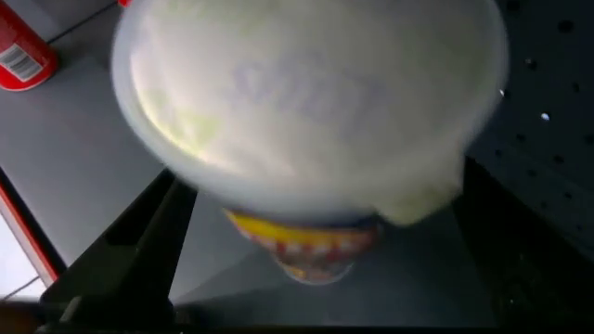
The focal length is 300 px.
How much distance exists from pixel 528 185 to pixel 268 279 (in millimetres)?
212

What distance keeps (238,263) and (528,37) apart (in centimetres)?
23.9

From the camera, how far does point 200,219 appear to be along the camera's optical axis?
0.846 feet

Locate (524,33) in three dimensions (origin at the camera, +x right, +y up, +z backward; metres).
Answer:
(0.127, 0.075, -0.166)

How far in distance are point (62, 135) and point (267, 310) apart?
0.872ft

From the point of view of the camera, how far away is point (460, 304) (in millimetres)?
217

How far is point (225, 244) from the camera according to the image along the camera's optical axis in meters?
0.247

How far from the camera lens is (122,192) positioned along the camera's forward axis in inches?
10.73

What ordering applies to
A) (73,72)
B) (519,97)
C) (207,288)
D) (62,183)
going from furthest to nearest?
1. (73,72)
2. (62,183)
3. (207,288)
4. (519,97)

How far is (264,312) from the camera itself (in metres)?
0.222

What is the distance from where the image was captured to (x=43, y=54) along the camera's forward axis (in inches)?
12.70

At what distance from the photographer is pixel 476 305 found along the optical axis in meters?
0.216

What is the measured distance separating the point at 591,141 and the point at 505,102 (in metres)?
0.050

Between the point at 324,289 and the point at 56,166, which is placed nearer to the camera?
the point at 324,289

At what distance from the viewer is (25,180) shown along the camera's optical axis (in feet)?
0.923

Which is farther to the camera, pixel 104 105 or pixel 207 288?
pixel 104 105

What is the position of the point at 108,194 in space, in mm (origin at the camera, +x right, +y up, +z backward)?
(-167, -23, -272)

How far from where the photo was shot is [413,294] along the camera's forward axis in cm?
22.2

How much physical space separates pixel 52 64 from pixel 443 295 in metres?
0.443

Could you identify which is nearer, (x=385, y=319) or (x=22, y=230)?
(x=385, y=319)

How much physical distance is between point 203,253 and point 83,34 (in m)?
0.323

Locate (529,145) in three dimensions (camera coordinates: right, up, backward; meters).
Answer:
(0.163, 0.017, -0.209)

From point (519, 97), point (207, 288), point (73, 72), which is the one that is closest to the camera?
point (519, 97)
